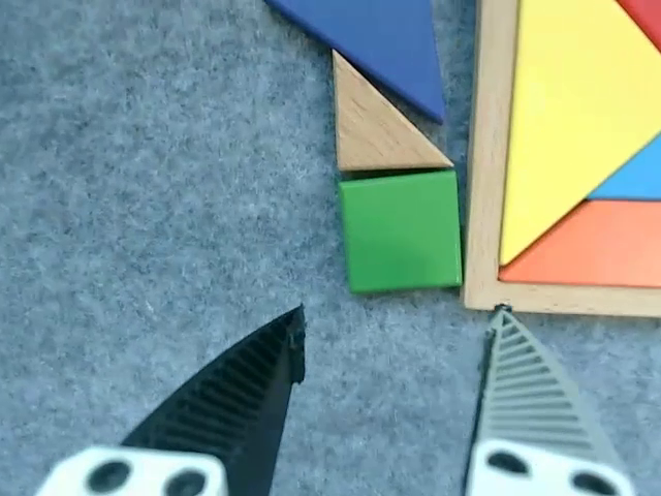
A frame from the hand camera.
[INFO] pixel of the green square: x=400, y=230
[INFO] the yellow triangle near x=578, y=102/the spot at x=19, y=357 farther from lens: The spot at x=19, y=357
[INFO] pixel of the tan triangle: x=377, y=132
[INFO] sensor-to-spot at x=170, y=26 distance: 14.5 cm
